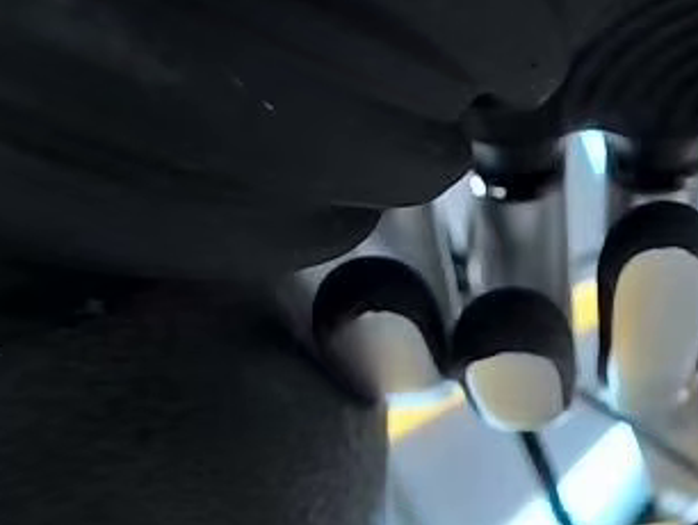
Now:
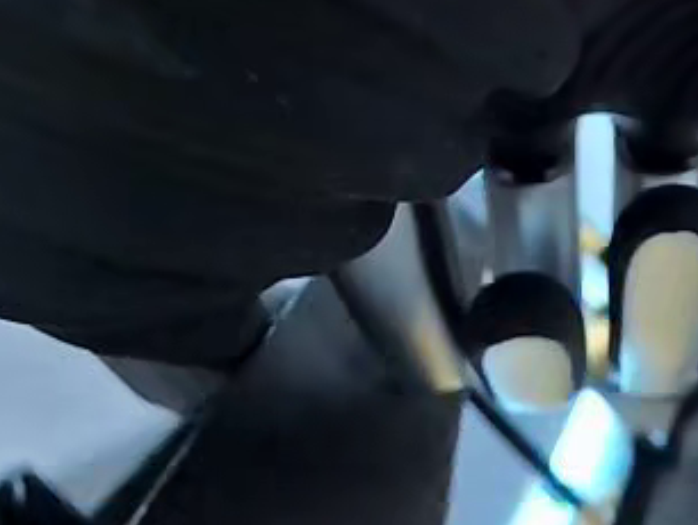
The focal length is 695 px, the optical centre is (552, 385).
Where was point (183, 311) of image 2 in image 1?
on the gripper
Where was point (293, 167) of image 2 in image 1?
on the gripper
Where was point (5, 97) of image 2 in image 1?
on the gripper
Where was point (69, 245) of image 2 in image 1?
on the gripper
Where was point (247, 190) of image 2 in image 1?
on the gripper
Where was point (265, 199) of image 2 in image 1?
on the gripper
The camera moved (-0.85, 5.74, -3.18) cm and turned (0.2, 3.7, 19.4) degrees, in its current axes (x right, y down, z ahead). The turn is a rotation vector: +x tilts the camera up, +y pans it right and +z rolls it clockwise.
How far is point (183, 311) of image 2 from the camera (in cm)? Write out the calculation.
Same point in image 1: it moves with the camera, so can't triangulate
Depth by eye: about 8.0 cm
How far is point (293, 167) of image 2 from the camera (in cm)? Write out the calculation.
Same point in image 1: it moves with the camera, so can't triangulate
Depth by eye: about 6.3 cm
